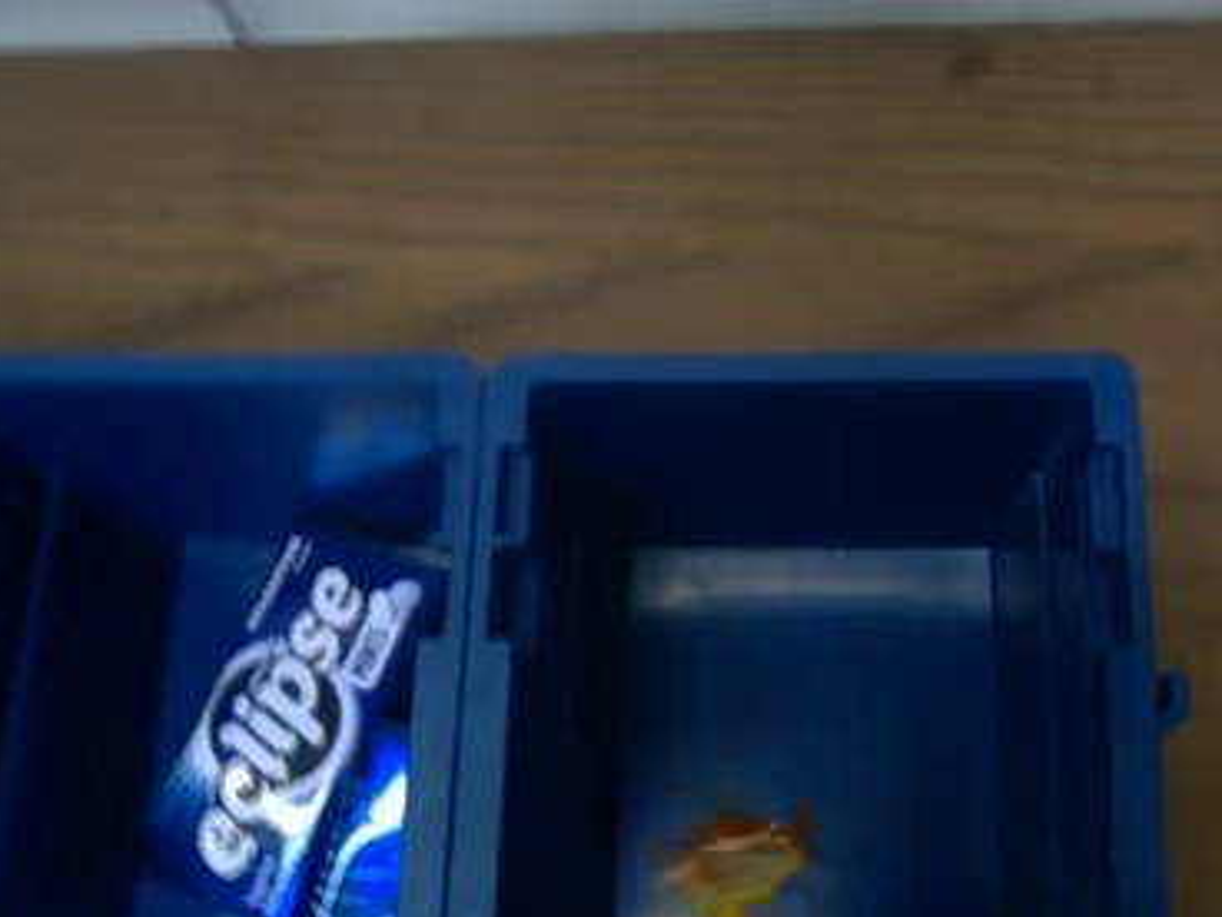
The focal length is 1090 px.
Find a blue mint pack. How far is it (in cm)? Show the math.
Location: (317, 666)
Opposite edges: (211, 894), (381, 545)
Apparent span = √((381 - 211)² + (894 - 545)²) = 388 px
Physical span ≈ 7.5 cm
Depth = focal length × physical span / apparent span = 1090 × 7.5 / 388 = 21.1 cm
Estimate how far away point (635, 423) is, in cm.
18.3
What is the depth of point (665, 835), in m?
0.230
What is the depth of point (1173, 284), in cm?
26.3
